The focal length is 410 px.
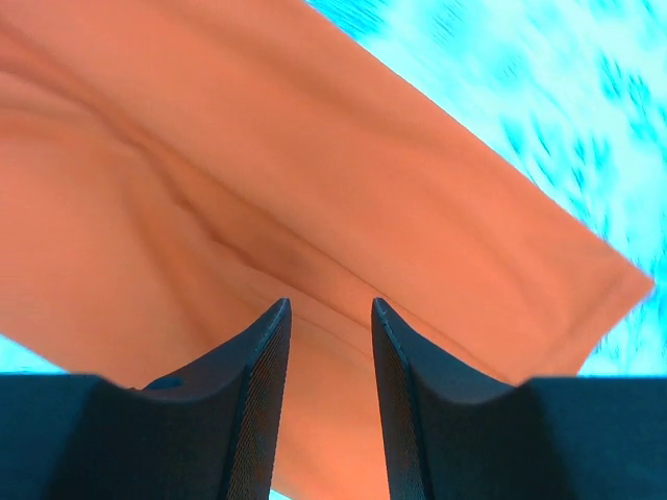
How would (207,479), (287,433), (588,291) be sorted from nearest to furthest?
1. (207,479)
2. (287,433)
3. (588,291)

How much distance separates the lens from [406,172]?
0.733 ft

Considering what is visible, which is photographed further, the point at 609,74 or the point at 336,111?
the point at 609,74

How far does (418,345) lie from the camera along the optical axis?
9.8 cm

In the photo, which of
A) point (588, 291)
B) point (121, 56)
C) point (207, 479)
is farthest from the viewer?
point (588, 291)

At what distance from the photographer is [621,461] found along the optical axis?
3.0cm

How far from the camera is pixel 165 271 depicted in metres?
0.205

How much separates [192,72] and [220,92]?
0.053ft

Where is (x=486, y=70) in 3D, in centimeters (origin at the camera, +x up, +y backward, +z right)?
(10.3, -22.7, 8.5)

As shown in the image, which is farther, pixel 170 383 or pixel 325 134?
pixel 325 134

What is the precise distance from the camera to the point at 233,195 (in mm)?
208

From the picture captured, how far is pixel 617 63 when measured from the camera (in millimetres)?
240

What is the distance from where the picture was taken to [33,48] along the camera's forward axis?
18.6 centimetres

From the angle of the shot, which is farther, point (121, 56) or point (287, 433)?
point (287, 433)

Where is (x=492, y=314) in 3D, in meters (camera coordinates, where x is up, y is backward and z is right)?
(-0.035, -0.240, 0.093)

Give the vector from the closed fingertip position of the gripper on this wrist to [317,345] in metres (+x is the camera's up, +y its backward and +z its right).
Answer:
(-0.030, -0.074, -0.008)

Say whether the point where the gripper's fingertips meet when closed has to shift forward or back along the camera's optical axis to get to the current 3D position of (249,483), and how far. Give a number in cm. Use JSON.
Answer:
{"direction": "back", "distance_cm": 7.1}

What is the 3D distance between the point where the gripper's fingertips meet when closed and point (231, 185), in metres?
0.093

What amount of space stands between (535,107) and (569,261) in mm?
94

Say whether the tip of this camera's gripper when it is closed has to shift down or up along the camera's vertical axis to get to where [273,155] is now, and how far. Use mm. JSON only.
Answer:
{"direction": "up", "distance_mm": 69}

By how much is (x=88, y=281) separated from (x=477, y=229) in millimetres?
208

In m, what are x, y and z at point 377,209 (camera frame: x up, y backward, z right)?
(0.024, -0.223, 0.024)

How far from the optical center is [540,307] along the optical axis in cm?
24.7

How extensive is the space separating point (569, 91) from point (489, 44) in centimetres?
5.6

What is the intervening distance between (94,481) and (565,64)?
0.931ft

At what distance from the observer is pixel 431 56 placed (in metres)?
0.221

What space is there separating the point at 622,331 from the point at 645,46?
6.87 inches
